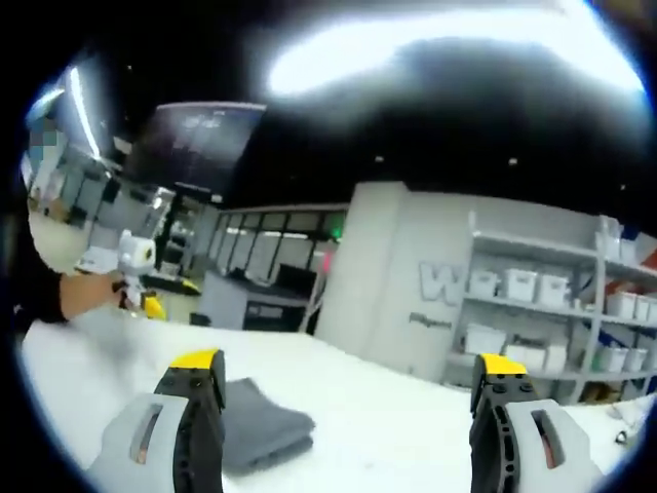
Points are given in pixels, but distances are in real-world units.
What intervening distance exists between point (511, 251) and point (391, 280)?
1572 millimetres

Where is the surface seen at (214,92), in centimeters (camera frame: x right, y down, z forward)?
(-162.0, -205.2, 180.1)

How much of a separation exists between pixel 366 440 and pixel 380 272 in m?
2.455

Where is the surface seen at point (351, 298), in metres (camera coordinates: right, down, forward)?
(0.117, 0.556, 2.818)

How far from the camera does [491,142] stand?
1.718 m

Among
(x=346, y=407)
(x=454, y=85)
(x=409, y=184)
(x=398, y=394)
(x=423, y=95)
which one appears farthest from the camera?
(x=409, y=184)

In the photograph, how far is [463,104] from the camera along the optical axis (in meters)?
1.461

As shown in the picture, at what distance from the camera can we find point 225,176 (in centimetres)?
52.8

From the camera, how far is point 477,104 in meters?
1.376

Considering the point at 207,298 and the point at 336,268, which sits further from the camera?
the point at 336,268

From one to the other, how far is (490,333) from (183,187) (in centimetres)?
244.2

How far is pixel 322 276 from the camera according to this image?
303.0 cm

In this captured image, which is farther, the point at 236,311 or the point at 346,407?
the point at 236,311

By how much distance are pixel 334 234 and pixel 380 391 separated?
358.2cm

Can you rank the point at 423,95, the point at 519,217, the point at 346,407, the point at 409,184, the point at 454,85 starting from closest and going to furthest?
the point at 346,407 → the point at 454,85 → the point at 423,95 → the point at 519,217 → the point at 409,184

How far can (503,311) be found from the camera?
192.6 cm

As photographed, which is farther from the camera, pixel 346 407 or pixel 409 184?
pixel 409 184

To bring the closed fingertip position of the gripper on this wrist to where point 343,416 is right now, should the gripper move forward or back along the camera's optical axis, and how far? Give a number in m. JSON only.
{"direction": "forward", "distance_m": 0.279}

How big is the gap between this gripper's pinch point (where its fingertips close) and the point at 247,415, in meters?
0.286

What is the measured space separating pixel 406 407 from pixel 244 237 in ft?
18.574

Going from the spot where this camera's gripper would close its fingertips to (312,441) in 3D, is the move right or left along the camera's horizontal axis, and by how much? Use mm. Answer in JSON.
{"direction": "left", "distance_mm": 64}

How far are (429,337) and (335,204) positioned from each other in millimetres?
2870

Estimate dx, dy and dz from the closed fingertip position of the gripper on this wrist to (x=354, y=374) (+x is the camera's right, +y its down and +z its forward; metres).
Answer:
(0.032, 0.375, 0.582)

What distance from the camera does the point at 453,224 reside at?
8.469 feet

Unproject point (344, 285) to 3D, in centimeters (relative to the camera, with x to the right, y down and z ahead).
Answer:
(2.3, 39.2, 291.8)

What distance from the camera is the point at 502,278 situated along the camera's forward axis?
5.547 feet

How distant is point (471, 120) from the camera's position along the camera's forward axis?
1598 mm
